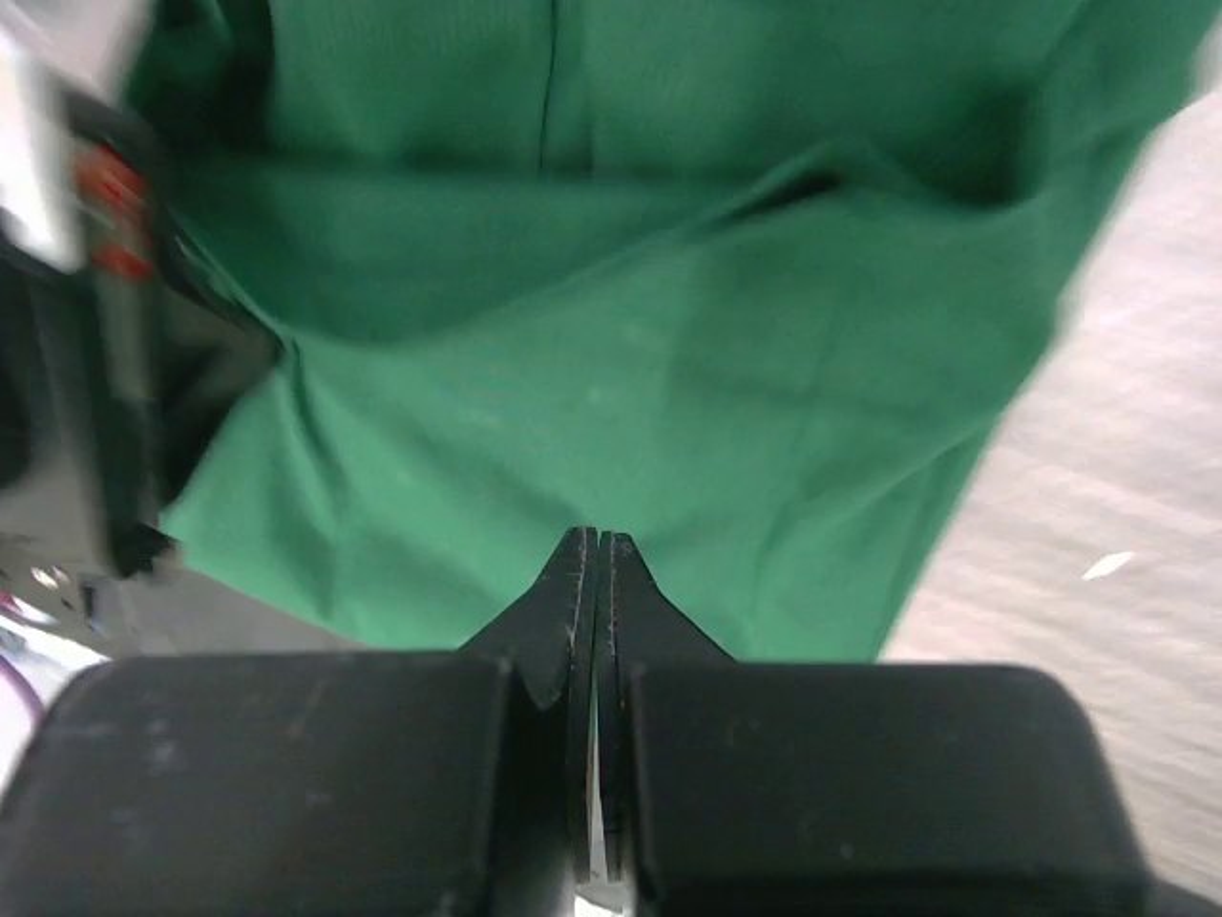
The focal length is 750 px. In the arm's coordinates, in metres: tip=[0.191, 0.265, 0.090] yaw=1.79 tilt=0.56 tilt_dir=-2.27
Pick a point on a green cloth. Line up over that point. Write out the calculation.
Green cloth: pixel (690, 276)
Going straight down, the gripper lands at: (689, 426)
Gap right in the picture: about -0.001 m
Gap up in the picture: about 0.041 m
Picture right, in the arm's axes = (cos(yaw), sin(yaw)) = (cos(1.79), sin(1.79)) = (-0.217, 0.976)
Picture up, in the arm's axes = (-sin(yaw), cos(yaw)) = (-0.976, -0.217)
Move = gap right * picture right + gap up * picture up = -0.001 * (-0.217, 0.976) + 0.041 * (-0.976, -0.217) = (-0.040, -0.010) m
Goal = tip + move = (0.191, 0.265) + (-0.040, -0.010) = (0.151, 0.255) m
Distance to move = sqrt((-0.040)^2 + (-0.010)^2) = 0.041 m
Lined up before the move (within 0.02 m)? 0.041 >= 0.02, so no
